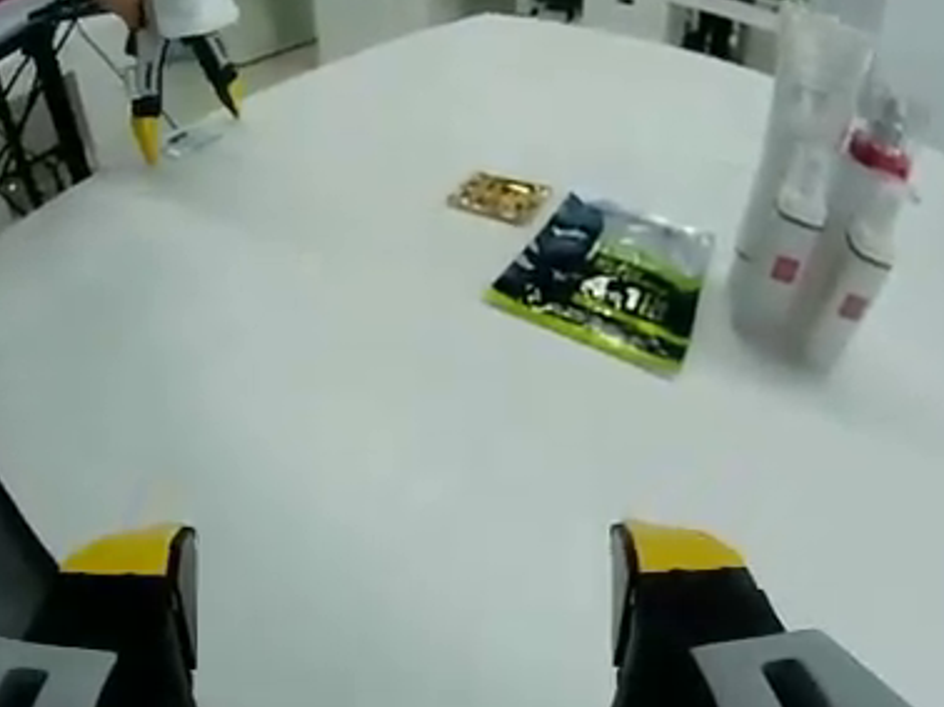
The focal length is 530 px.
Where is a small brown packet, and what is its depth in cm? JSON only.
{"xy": [498, 196], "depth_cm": 38.6}
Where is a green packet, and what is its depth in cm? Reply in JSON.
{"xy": [603, 281], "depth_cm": 30.0}
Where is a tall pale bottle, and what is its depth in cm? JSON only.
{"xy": [792, 148], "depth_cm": 21.2}
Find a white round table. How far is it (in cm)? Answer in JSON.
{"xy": [423, 435], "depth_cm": 22.8}
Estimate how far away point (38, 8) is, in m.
0.374
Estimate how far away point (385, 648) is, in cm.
15.6
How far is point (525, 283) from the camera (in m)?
0.302
